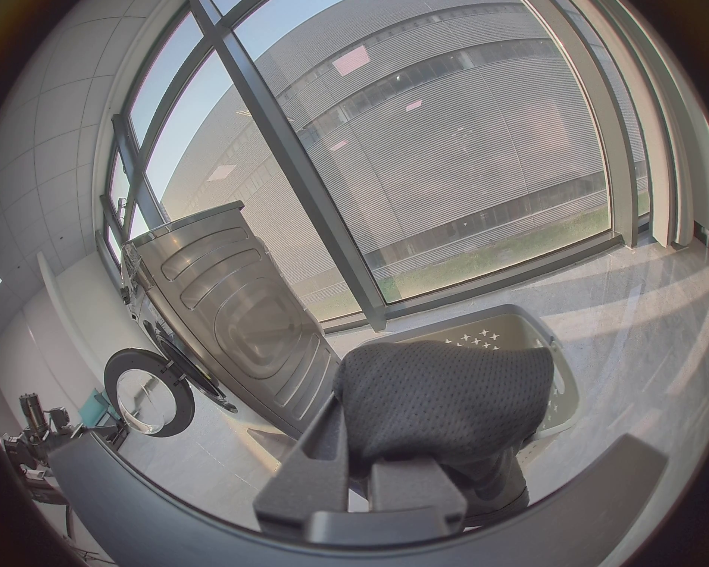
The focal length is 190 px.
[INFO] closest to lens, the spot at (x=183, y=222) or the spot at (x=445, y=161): the spot at (x=183, y=222)
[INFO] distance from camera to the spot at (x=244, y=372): 441 millimeters
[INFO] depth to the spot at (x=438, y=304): 929 millimeters
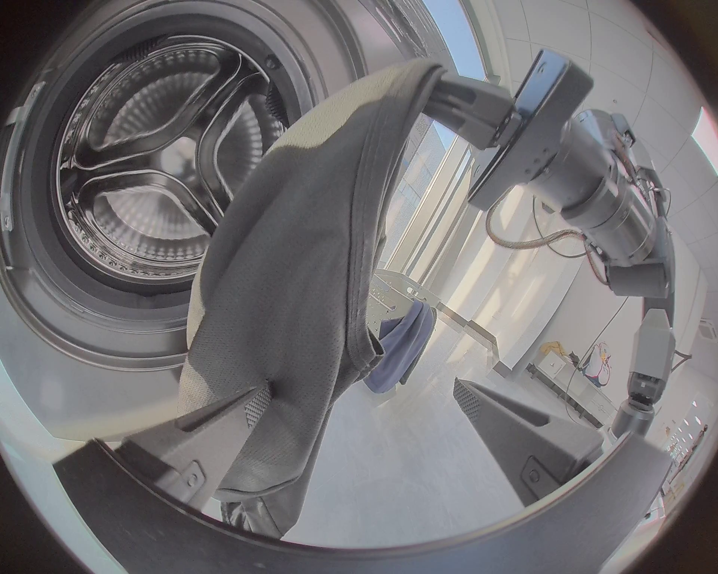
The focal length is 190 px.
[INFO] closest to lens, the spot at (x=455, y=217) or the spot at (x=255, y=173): the spot at (x=255, y=173)
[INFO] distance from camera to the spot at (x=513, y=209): 1803 millimeters
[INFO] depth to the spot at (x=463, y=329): 2170 millimeters
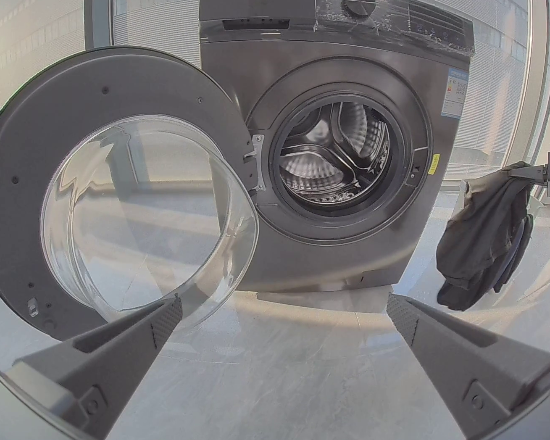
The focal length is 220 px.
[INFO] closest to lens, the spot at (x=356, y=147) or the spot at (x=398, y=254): the spot at (x=398, y=254)
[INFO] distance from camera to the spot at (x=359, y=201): 578 millimeters
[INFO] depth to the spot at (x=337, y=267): 655 millimeters
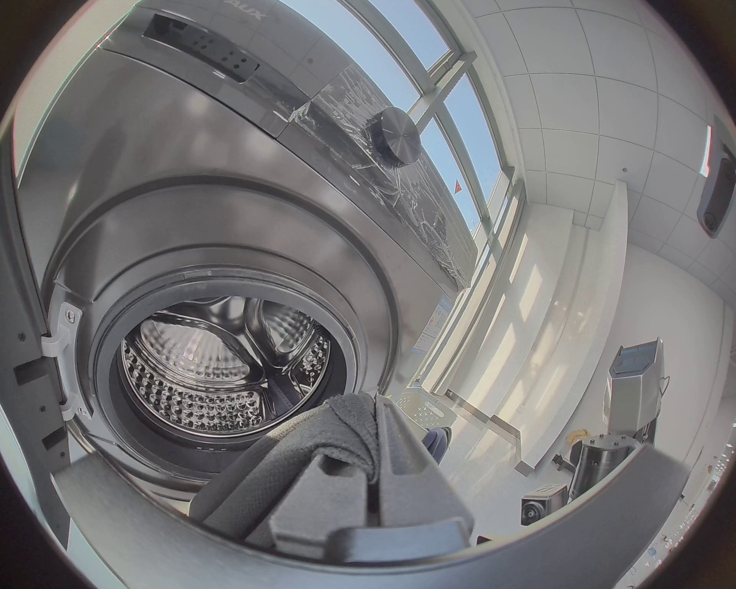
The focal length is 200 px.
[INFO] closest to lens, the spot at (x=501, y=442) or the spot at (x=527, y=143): the spot at (x=527, y=143)
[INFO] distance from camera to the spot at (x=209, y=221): 117 millimeters
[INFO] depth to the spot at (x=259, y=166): 116 millimeters
